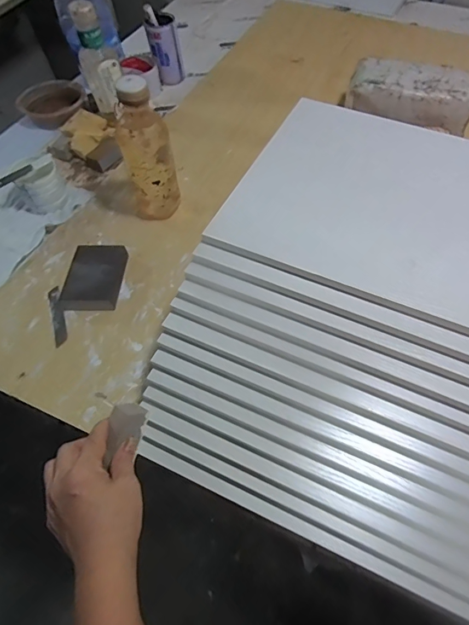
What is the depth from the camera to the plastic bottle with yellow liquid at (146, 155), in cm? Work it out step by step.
Edge pixels: (124, 74), (166, 219)
True span across the line of sight ≈ 21.6 cm
Apparent span = sqrt((166 - 124)^2 + (219 - 74)^2) = 151 px
Focal length ≈ 400 px
Depth = focal length * true span / apparent span = 400 * 21.6 / 151 = 57.2 cm
